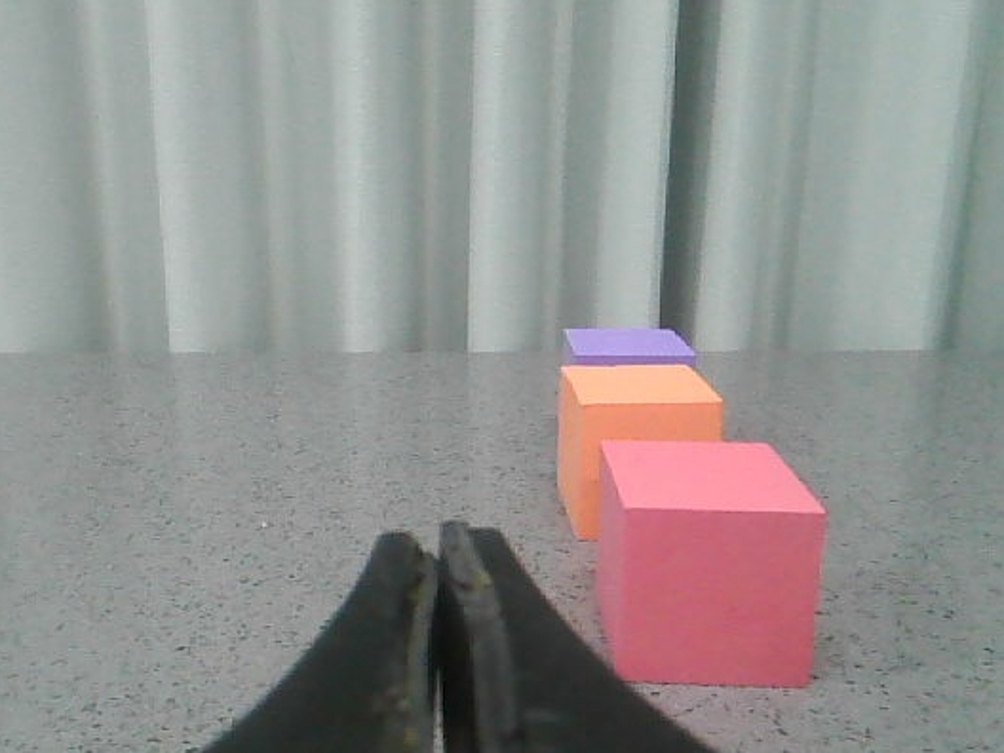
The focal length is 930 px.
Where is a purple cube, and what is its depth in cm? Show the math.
Pixel: (588, 345)
Edge pixels: (565, 345), (689, 347)
Apparent span = √((689 − 565)² + (347 − 345)²) = 124 px
Physical span ≈ 6.3 cm
Depth = focal length × physical span / apparent span = 930 × 6.3 / 124 = 47.2 cm
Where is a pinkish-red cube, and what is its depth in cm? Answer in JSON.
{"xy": [714, 531], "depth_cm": 28.4}
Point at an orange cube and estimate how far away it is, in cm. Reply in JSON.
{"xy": [609, 402], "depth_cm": 38.5}
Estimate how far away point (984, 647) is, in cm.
31.9
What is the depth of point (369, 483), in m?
0.462
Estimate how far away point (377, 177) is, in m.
0.691
